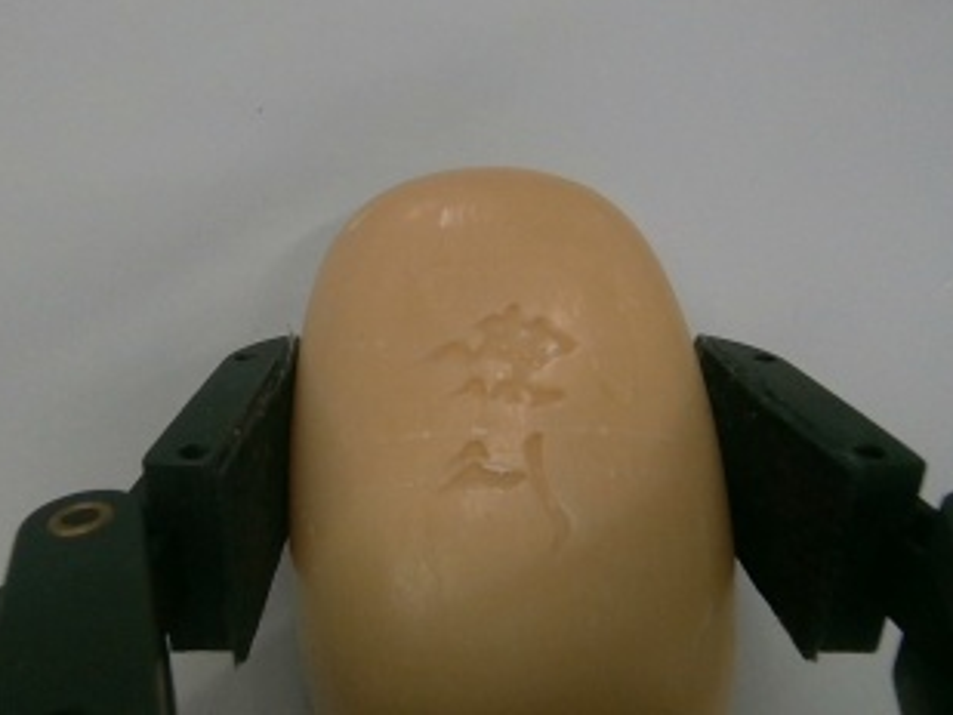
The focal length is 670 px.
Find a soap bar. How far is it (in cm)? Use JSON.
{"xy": [513, 553], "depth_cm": 6.6}
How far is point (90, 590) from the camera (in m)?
0.056
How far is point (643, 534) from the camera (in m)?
0.068
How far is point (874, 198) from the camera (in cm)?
13.1
